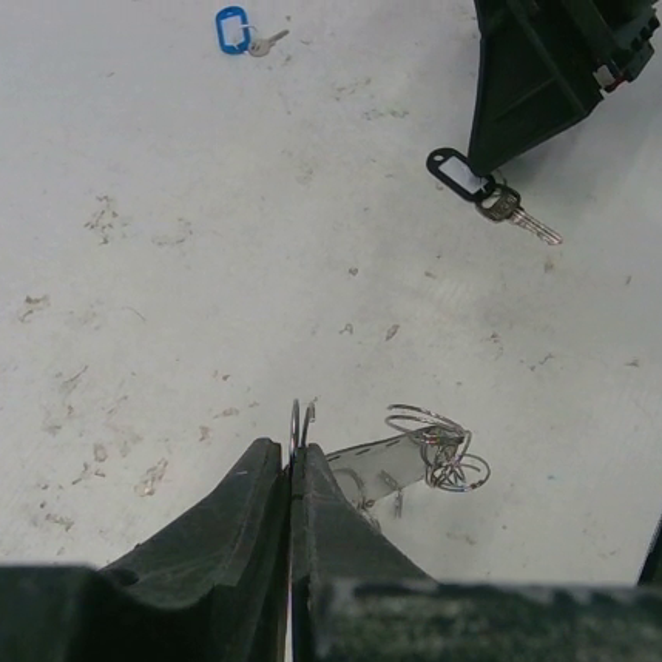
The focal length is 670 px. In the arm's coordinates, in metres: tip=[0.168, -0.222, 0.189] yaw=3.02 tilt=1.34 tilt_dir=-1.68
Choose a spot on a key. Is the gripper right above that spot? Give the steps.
Key: pixel (505, 209)
Spot straight below the gripper: (332, 583)
Gap right in the picture: about 0.101 m
Gap up in the picture: about 0.209 m
Picture right, in the arm's axes = (cos(yaw), sin(yaw)) = (cos(3.02), sin(3.02)) = (-0.993, 0.121)
Picture up, in the arm's axes = (-sin(yaw), cos(yaw)) = (-0.121, -0.993)
Move = gap right * picture right + gap up * picture up = 0.101 * (-0.993, 0.121) + 0.209 * (-0.121, -0.993) = (-0.126, -0.195) m
New position = tip + move = (0.168, -0.222) + (-0.126, -0.195) = (0.042, -0.417) m
Length of the move = sqrt((-0.126)^2 + (-0.195)^2) = 0.232 m
Lined up (within 0.02 m)? 0.232 >= 0.02, so no
